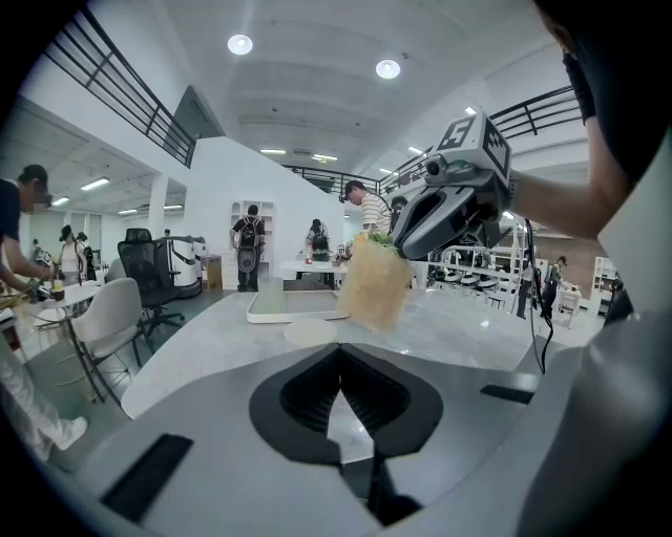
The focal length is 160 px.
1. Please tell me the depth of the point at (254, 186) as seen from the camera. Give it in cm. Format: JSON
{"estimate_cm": 306}
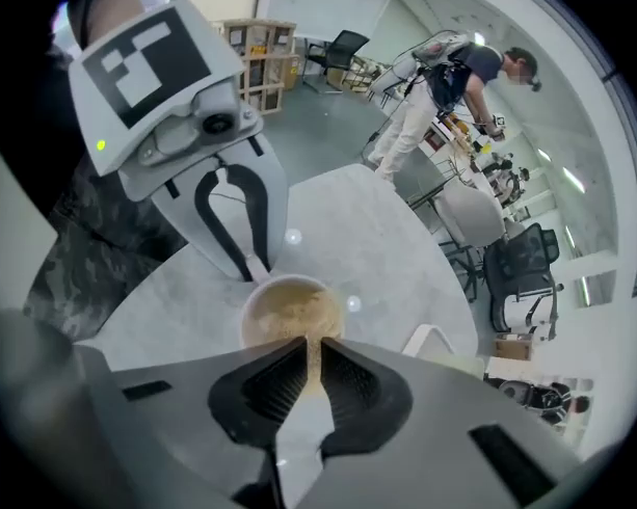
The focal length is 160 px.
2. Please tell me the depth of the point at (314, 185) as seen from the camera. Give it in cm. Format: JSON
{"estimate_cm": 27}
